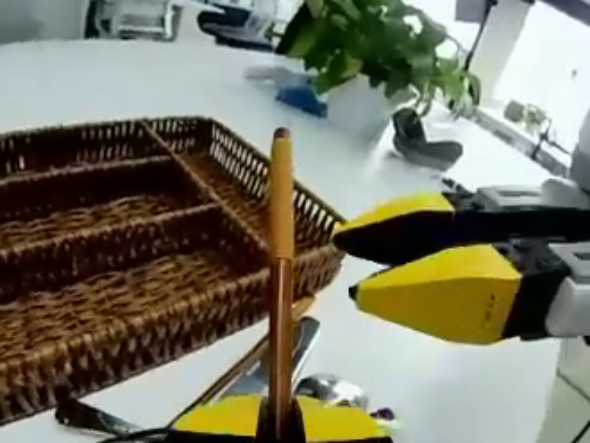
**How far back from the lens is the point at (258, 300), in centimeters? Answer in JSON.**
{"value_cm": 26.5}

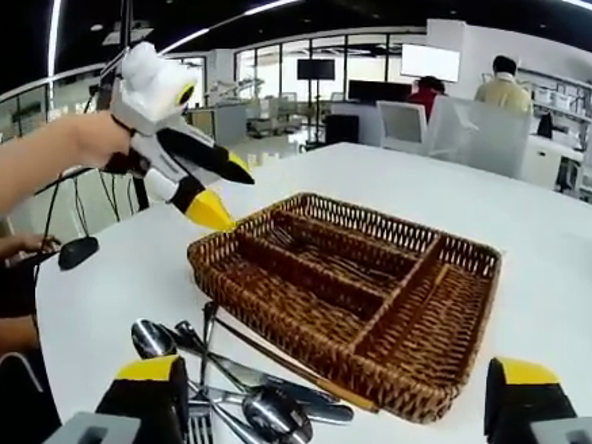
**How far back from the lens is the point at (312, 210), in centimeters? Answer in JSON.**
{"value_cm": 51.3}

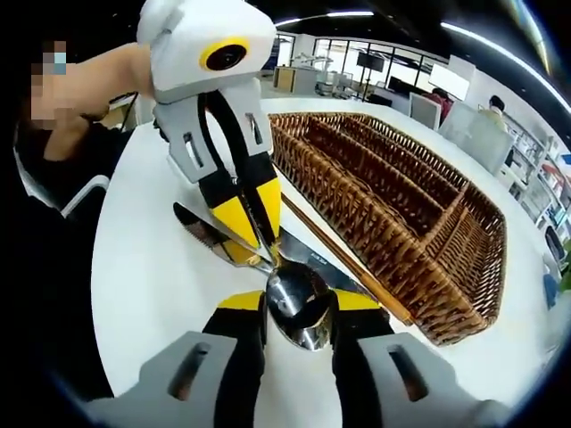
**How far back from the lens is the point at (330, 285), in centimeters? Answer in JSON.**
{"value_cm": 13.3}

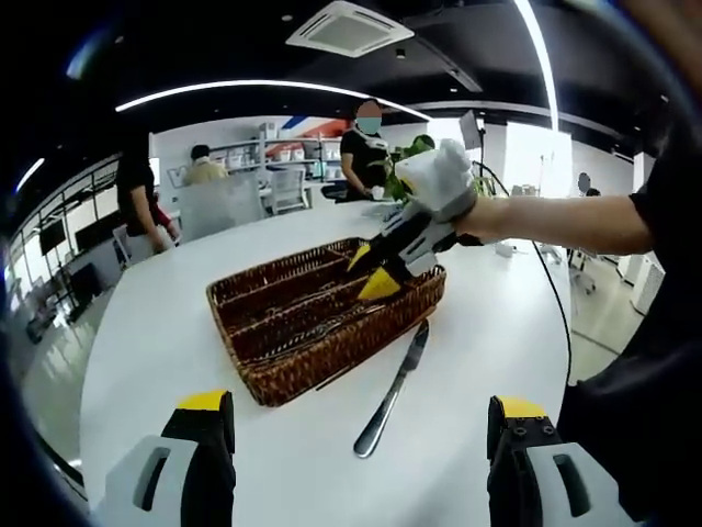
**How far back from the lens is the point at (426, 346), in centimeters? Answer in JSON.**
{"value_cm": 29.5}

